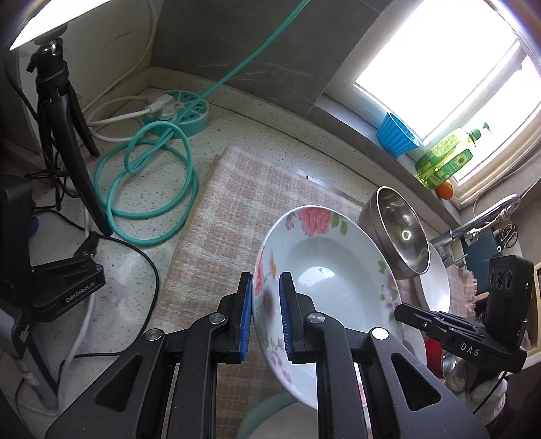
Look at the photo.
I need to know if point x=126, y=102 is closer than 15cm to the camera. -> Nope
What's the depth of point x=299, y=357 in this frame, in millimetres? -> About 65mm
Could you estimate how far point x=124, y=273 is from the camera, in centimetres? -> About 18.0cm
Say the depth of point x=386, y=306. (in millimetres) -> About 183mm
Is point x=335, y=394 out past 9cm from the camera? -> Nope
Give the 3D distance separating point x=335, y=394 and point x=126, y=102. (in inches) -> About 18.2in
